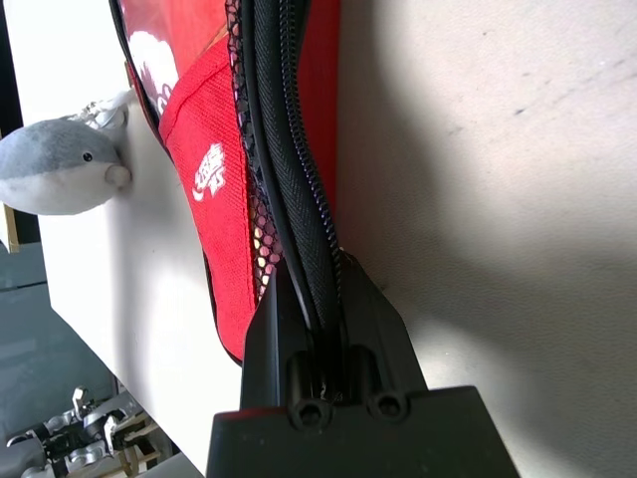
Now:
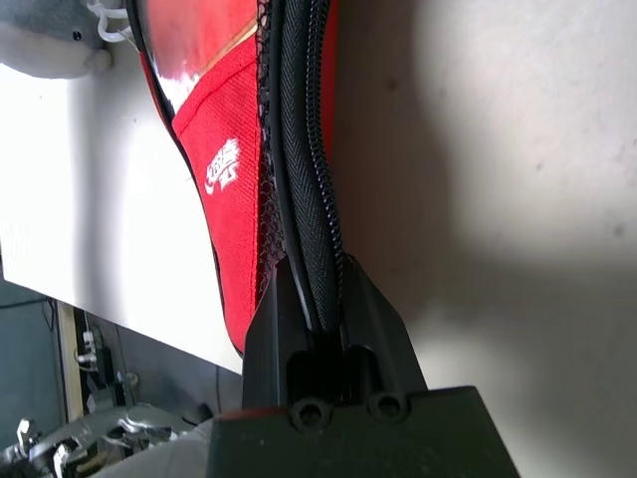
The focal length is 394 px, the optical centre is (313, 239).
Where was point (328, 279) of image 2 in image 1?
on the gripper
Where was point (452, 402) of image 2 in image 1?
on the gripper
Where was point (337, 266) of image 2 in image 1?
on the gripper
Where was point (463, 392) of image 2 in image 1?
on the gripper
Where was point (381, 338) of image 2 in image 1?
on the gripper
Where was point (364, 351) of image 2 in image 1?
on the gripper
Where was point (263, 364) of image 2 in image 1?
on the gripper
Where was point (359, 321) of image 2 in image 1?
on the gripper
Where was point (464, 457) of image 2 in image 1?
on the gripper
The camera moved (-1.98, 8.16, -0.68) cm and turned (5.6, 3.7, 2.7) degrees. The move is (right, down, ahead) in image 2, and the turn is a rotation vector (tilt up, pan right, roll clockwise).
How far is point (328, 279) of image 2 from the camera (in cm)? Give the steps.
Match in image 1: it moves with the camera, so can't triangulate
Estimated depth ~ 9.4 cm
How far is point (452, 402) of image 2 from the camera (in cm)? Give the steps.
Match in image 1: it moves with the camera, so can't triangulate
Estimated depth ~ 6.5 cm
